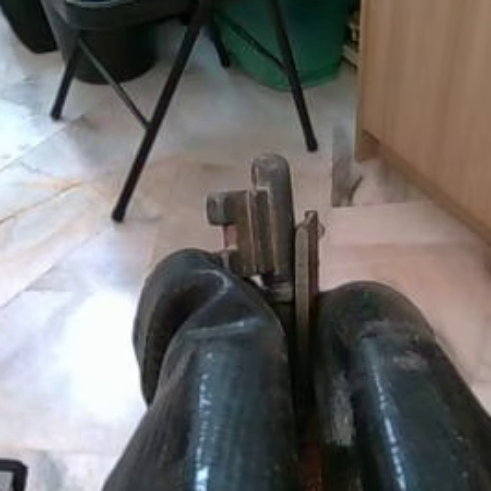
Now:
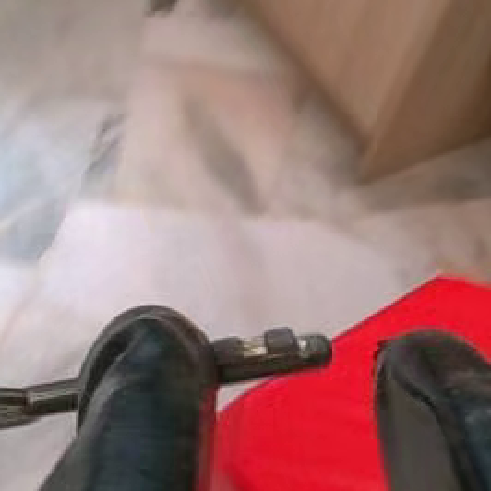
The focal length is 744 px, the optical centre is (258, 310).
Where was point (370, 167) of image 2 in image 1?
out of view
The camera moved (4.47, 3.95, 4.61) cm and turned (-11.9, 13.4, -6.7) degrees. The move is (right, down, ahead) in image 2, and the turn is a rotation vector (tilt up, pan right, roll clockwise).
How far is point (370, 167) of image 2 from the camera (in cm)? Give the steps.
In image 1: out of view, so can't triangulate
Depth: about 116.0 cm
